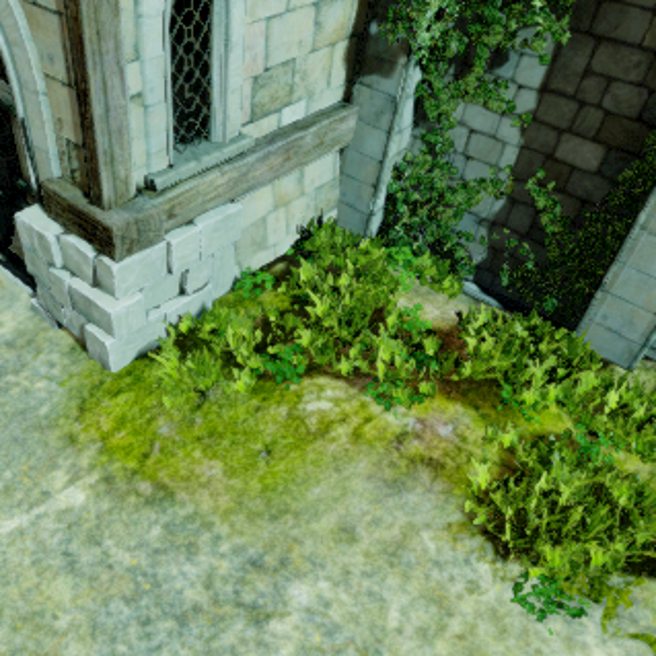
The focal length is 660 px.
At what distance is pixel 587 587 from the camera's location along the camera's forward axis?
19.5ft

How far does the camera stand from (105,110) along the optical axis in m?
5.97

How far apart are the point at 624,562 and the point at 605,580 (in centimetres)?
29

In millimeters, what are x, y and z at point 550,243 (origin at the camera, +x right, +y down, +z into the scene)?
(2506, -928, 8488)

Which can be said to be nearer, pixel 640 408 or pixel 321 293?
pixel 640 408

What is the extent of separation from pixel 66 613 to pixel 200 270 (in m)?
4.04

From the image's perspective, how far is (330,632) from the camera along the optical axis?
18.1 feet

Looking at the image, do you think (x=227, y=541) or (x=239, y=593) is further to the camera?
(x=227, y=541)

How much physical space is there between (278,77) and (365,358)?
11.1ft

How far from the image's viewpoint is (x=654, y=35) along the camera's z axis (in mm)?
7407

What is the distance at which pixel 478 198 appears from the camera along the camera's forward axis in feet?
29.1

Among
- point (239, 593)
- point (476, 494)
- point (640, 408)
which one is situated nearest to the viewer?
point (239, 593)

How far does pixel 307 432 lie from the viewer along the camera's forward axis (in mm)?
6941

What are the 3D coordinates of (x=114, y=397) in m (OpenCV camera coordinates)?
(-2.44, 0.80, 7.11)

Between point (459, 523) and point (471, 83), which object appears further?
point (471, 83)

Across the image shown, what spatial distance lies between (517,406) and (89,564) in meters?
4.66

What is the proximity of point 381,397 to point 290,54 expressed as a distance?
4033mm

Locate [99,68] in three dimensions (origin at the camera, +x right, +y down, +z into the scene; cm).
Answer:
(-202, -224, 573)

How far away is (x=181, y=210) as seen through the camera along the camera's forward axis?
23.4ft

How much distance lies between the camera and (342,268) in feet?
27.7

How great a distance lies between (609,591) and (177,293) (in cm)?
521

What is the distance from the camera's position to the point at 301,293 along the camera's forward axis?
8.28m

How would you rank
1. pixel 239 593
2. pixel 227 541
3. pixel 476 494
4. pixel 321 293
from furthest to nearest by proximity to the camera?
1. pixel 321 293
2. pixel 476 494
3. pixel 227 541
4. pixel 239 593
